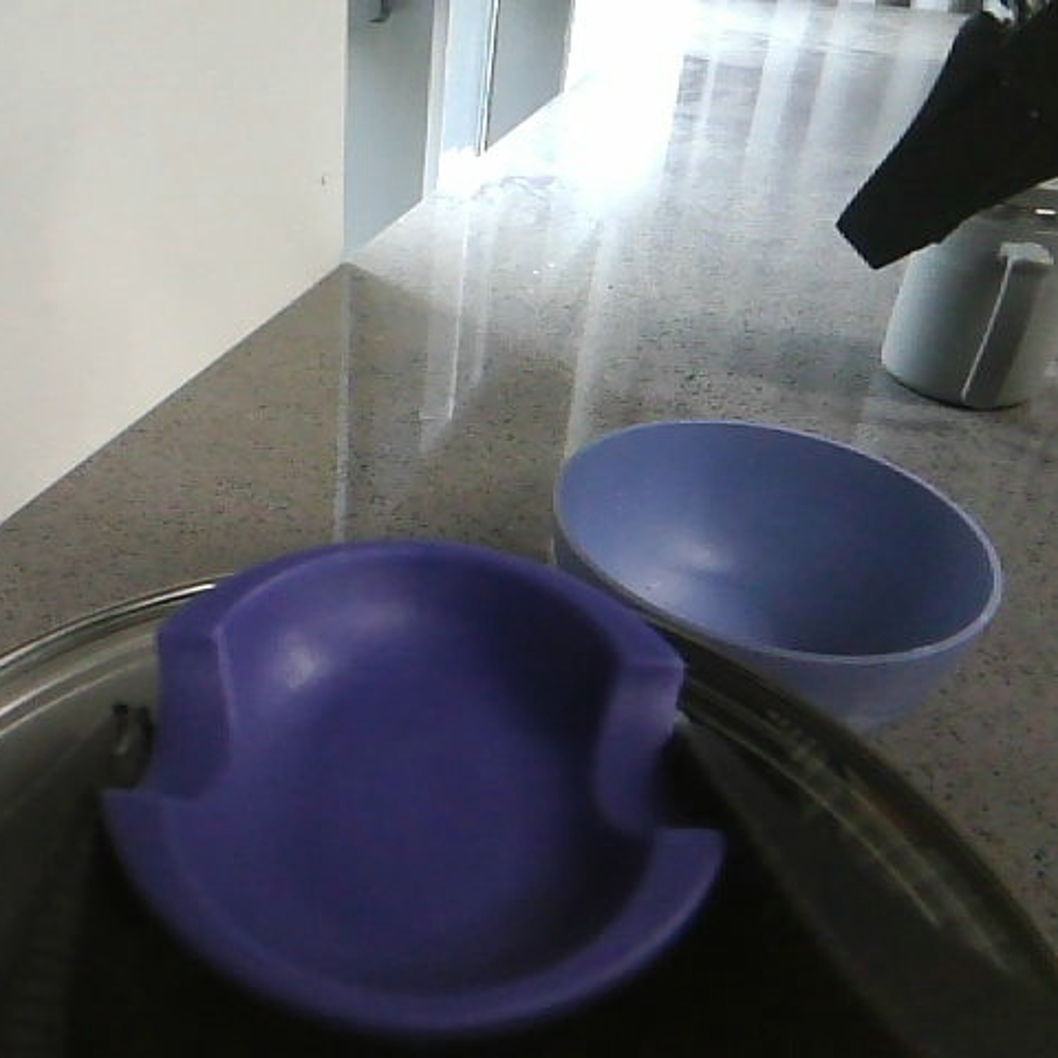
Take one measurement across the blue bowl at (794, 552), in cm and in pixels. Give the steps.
Actual span: about 15.1 cm
Opposite edges: (589, 447), (968, 645)
Span in pixels = sqrt((968 - 589)^2 + (645 - 447)^2) = 428 px
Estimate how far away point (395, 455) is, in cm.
53.9
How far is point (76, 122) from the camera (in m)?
0.46
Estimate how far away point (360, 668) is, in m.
0.12
